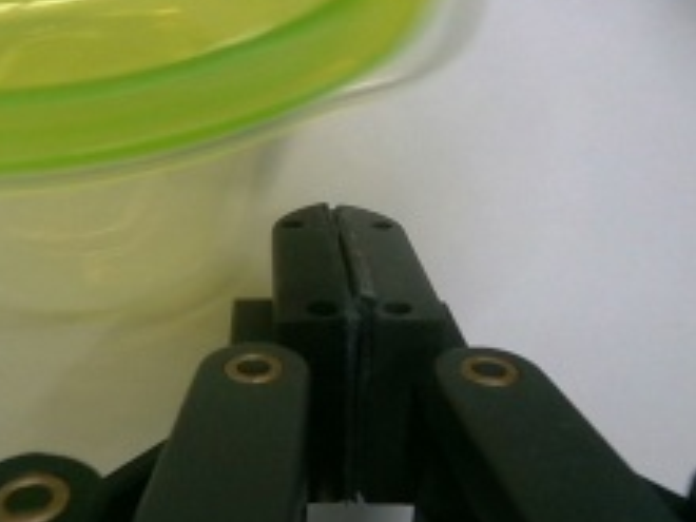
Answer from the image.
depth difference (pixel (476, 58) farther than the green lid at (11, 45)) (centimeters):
3
